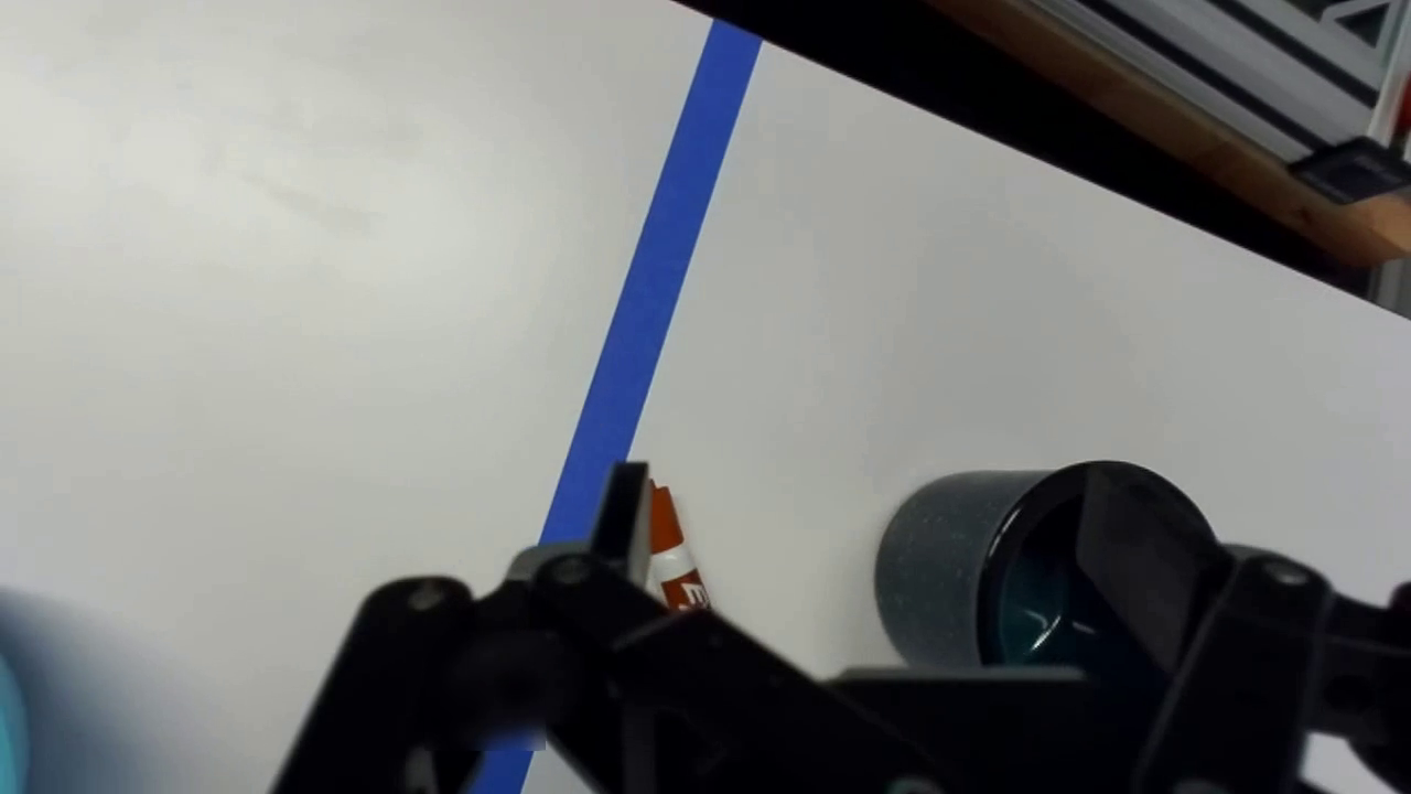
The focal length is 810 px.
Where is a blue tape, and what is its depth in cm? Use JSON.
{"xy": [614, 400], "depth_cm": 33.5}
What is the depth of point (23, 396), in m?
0.288
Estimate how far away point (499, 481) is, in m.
0.323
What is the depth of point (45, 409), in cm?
29.0
